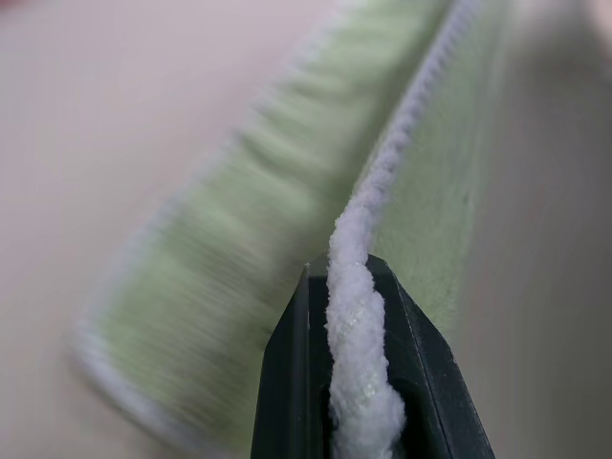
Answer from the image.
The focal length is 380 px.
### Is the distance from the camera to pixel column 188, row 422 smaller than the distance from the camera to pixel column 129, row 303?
Yes

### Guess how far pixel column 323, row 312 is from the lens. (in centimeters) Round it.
The camera is 6 cm from pixel column 323, row 312.

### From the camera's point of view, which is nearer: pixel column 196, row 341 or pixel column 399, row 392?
Pixel column 399, row 392, it seems.

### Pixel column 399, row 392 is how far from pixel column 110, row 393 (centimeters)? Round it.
I'd say 13 cm.

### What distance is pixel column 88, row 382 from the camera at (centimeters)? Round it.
Its depth is about 15 cm.

